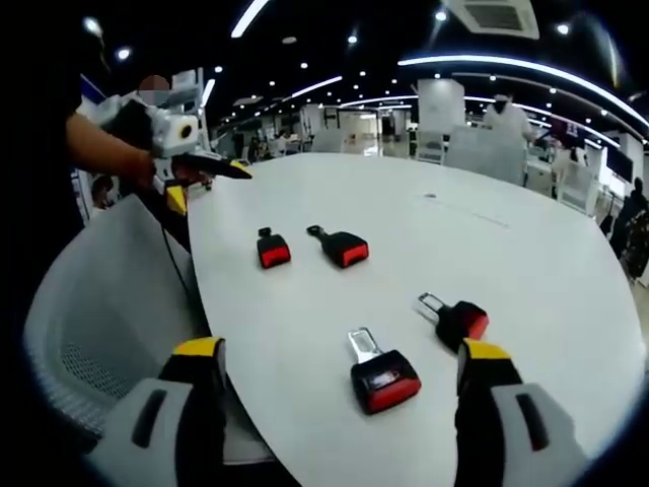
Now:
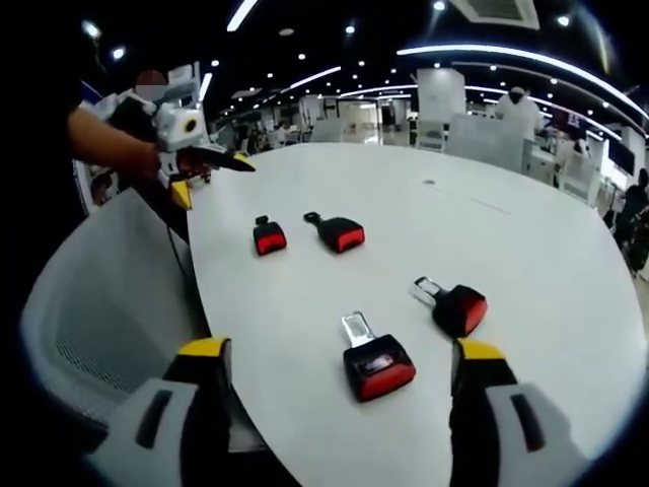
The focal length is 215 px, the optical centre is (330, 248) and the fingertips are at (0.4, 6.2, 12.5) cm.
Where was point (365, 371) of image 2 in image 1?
[372, 386]
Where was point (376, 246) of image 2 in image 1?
[380, 260]
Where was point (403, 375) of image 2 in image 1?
[409, 389]
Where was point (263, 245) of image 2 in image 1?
[267, 258]
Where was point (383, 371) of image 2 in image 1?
[390, 386]
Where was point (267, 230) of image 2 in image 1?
[270, 243]
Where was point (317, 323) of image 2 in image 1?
[324, 337]
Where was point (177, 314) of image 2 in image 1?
[179, 326]
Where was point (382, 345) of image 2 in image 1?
[389, 360]
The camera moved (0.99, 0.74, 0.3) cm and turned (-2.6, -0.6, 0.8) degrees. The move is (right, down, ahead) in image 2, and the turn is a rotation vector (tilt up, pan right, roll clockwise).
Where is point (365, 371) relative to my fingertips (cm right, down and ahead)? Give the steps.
Match in image 1: (372, 386)
Lens distortion: too large to triangulate
Depth ~ 14.1 cm
Right of the camera ~ 2.6 cm
Down from the camera ~ 9.2 cm
Offset = (right, down, depth) - fingertips = (2.6, 9.2, 14.1) - (0.4, 6.2, 12.5) = (2.2, 3.0, 1.6) cm
Would closing now pinch that exact spot? no
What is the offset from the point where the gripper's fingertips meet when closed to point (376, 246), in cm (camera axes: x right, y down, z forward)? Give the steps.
Match in image 1: (380, 260)
Lens distortion: small
Without the rotation = (380, 260) rotated by (2.6, 0.6, -0.8) degrees = (382, 250)
Disparity in x = 382 - 376 = 6 px, too small to triangulate
Depth ~ 32.2 cm
Right of the camera = (x - centre x) * depth / focal length = (376 - 330) * 32.2 / 215 = 6.9 cm
Down from the camera = (y - centre y) * depth / focal length = (246 - 248) * 32.2 / 215 = -0.3 cm
Offset = (right, down, depth) - fingertips = (6.9, -0.3, 32.2) - (0.4, 6.2, 12.5) = (6.5, -6.5, 19.7) cm
Would closing now pinch that exact spot? no
